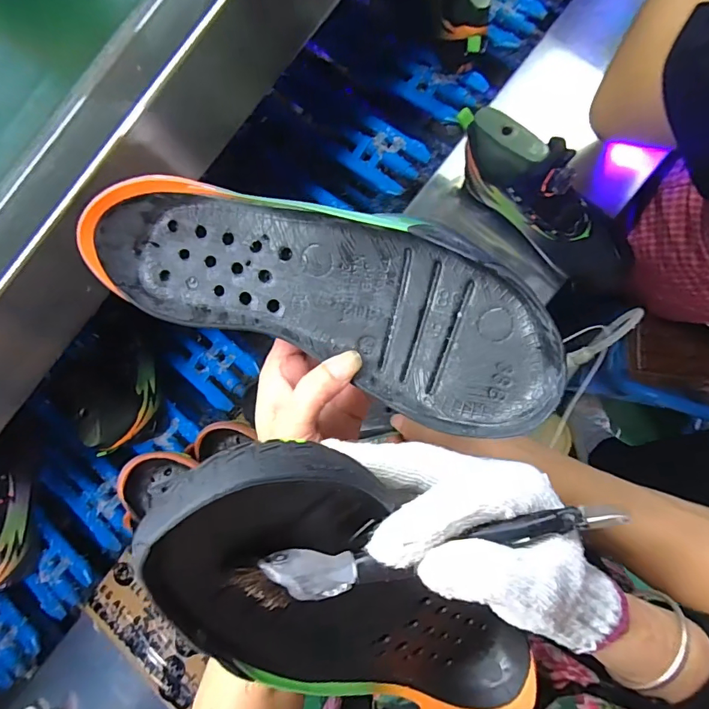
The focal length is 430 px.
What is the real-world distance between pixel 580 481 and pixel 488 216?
1.239 feet

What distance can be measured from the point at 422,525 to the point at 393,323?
0.12 m

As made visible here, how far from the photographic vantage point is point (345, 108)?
76.4 cm

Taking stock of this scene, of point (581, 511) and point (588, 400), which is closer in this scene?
point (581, 511)

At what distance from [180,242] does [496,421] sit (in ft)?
0.70

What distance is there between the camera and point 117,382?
0.58m

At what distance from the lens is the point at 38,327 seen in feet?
1.02

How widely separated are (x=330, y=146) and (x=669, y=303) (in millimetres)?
637

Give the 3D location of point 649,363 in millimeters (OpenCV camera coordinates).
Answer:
(530, 17, 780)

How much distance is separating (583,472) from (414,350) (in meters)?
0.26

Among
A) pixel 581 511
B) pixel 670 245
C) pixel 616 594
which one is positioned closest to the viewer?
pixel 581 511

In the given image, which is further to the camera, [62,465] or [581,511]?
[62,465]

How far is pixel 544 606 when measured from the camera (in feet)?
0.64

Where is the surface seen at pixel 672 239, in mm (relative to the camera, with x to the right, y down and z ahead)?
(456, -165, 622)

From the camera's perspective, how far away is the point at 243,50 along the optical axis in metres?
0.80

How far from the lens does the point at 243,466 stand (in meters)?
0.14

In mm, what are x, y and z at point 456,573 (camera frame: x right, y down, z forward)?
(45, 96, 190)

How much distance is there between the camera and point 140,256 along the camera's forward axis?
10.52 inches

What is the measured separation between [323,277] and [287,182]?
0.48 meters

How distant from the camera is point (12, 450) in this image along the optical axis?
2.115 ft

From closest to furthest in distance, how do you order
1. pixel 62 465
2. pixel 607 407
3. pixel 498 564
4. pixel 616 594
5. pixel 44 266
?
pixel 498 564, pixel 616 594, pixel 44 266, pixel 62 465, pixel 607 407

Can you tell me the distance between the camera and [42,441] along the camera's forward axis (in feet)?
2.26

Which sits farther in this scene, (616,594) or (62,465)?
(62,465)
